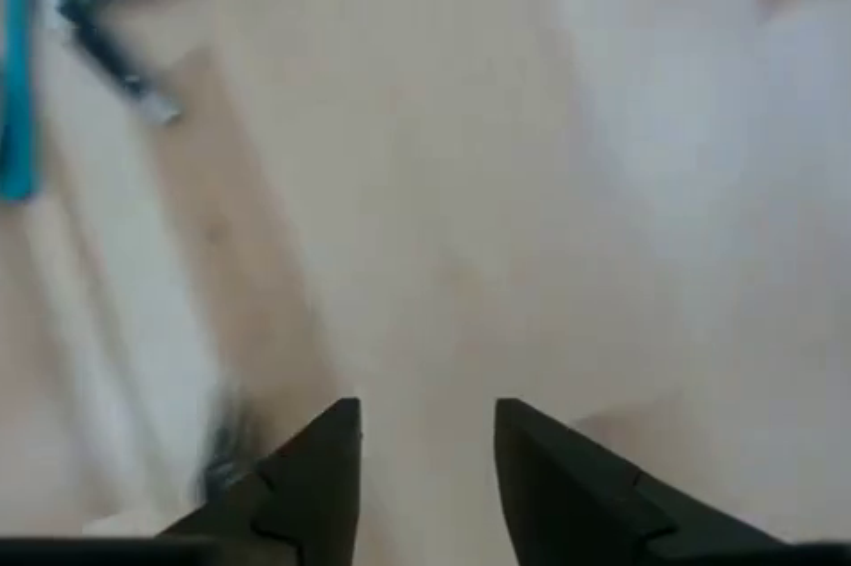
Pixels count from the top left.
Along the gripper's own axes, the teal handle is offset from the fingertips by 14.5 cm to the left, 3.4 cm up and 12.3 cm forward.
